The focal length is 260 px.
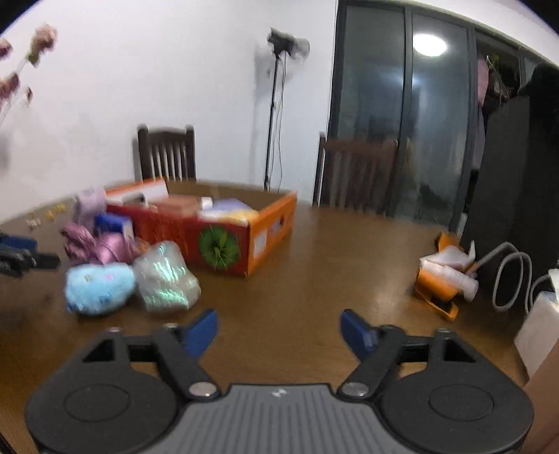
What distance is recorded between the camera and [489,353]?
19.6 centimetres

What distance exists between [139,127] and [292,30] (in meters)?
1.549

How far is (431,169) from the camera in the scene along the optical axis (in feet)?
5.649

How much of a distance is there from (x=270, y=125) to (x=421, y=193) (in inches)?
50.78

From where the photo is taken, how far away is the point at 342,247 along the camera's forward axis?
16.71 inches

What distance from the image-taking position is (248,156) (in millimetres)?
1971

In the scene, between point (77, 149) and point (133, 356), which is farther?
point (77, 149)

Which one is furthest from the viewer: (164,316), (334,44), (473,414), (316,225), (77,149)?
(334,44)

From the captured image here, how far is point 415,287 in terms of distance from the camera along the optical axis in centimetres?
31.3

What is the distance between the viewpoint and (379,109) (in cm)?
168.1

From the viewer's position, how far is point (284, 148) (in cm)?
189.9

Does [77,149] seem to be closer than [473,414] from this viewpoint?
No

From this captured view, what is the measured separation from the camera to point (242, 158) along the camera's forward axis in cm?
188.4

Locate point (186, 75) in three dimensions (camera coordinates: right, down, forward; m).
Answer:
(-0.483, -0.907, 1.041)

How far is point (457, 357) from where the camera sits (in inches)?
2.71

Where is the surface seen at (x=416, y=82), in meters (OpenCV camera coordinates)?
(1.050, -1.306, 1.473)

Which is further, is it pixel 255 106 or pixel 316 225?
pixel 255 106

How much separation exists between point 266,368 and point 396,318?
15.5cm

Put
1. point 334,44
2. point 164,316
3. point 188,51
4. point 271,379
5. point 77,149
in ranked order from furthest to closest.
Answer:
point 334,44 > point 188,51 > point 77,149 > point 164,316 > point 271,379

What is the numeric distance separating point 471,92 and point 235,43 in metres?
1.790

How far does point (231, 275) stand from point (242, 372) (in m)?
0.150

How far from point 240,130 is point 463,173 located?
5.719 ft

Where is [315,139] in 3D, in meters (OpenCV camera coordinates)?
(0.265, -0.851, 1.811)
